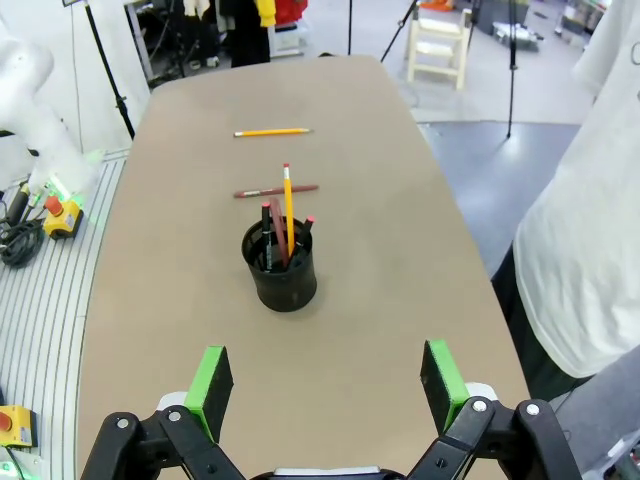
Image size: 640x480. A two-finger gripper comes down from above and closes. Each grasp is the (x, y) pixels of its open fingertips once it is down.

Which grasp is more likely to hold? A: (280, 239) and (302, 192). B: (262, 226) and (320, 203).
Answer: A

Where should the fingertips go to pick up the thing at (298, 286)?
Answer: [[255, 199], [300, 214]]

